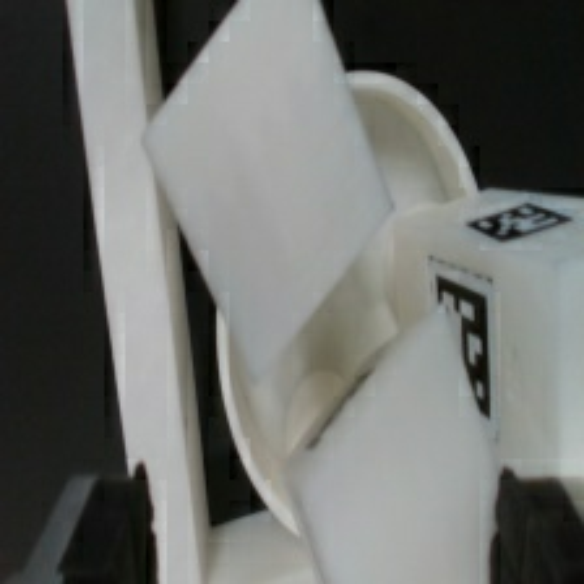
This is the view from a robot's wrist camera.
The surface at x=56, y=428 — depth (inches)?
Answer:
Roughly 6.7 inches.
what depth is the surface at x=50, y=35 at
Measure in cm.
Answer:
Roughly 15.1 centimeters.
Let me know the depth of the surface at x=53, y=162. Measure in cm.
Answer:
Roughly 15.7 centimeters.
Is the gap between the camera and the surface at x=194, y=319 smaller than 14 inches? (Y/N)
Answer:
Y.
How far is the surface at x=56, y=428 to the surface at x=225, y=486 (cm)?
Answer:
Roughly 7.0 centimeters.
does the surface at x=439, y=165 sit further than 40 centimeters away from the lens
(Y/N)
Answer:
N.
